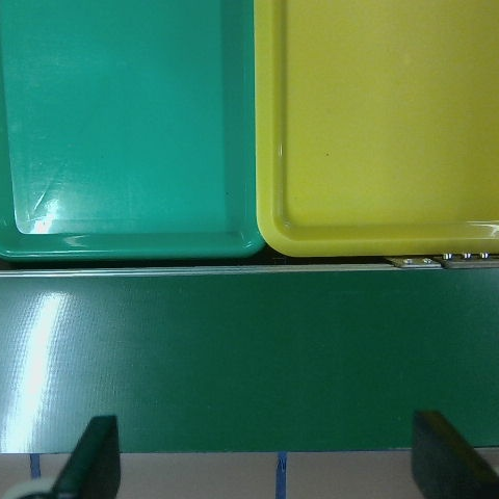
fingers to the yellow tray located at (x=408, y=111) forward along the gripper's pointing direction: 28.0 centimetres.
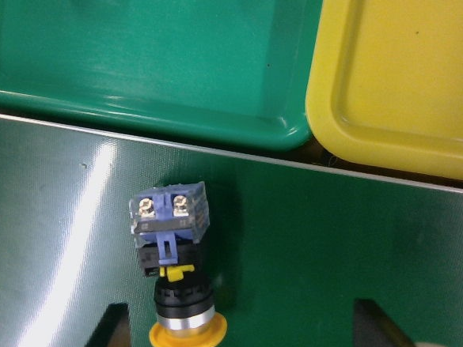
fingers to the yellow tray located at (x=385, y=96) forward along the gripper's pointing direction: 9.1 centimetres.
